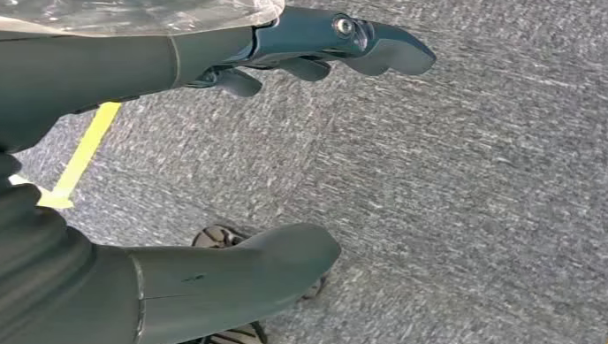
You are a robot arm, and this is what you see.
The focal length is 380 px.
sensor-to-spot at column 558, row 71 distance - 58.8 centimetres.
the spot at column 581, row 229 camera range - 58.0 centimetres.
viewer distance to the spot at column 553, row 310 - 59.5 centimetres.
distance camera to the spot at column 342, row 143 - 69.6 centimetres.
